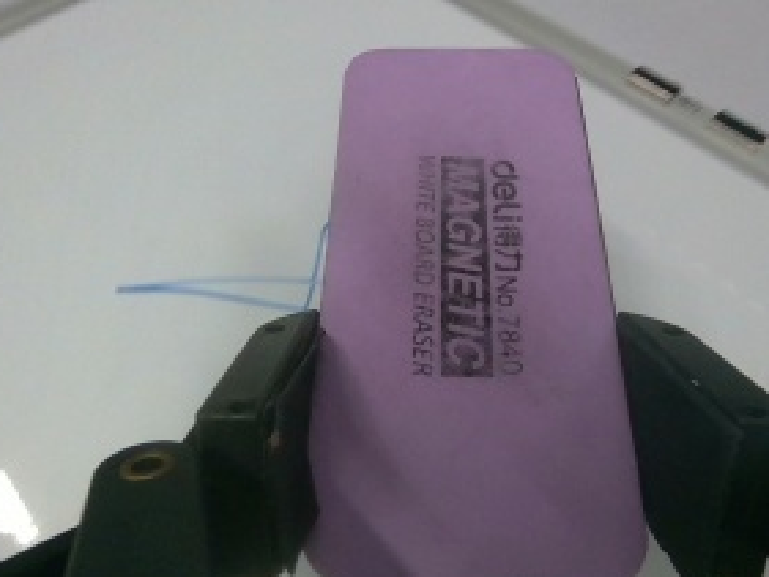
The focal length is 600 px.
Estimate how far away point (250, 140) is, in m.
0.20
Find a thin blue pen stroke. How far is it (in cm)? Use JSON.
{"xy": [201, 288], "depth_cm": 17.6}
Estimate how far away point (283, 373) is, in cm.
7.7
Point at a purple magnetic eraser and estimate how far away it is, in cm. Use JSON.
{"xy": [474, 466], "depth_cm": 8.1}
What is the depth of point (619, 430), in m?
0.08
